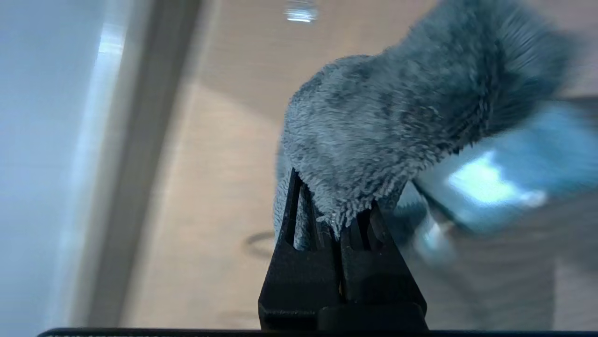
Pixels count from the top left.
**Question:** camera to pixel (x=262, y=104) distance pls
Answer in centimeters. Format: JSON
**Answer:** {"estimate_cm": 23.2}

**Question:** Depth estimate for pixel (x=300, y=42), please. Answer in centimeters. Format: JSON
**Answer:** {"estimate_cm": 21.1}

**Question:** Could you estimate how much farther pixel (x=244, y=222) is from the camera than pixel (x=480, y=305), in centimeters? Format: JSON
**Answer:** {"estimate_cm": 8.9}

